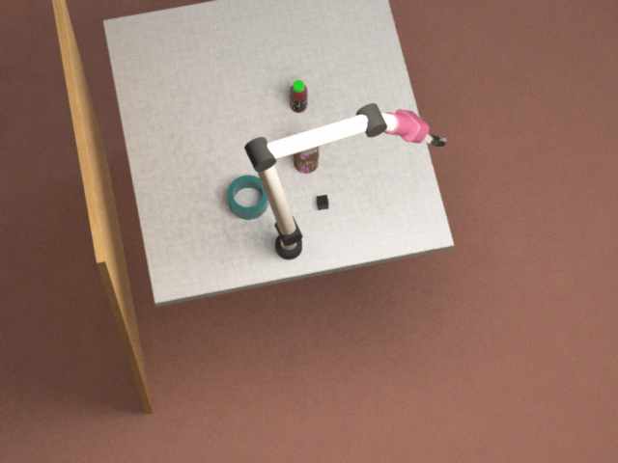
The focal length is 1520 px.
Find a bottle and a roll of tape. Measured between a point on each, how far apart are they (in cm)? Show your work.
Bottle: at (298, 96), depth ≈ 396.4 cm
Roll of tape: at (244, 210), depth ≈ 387.7 cm
Offset in the image plane ≈ 32.8 cm
Depth offset = 396.4 − 387.7 = 8.7 cm
Distance = √(offset in the image plane² + depth offset²) = √(32.8² + 8.7²) = 33.9 cm
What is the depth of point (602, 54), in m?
5.139
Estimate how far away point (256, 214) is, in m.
3.900
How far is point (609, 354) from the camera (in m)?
4.725
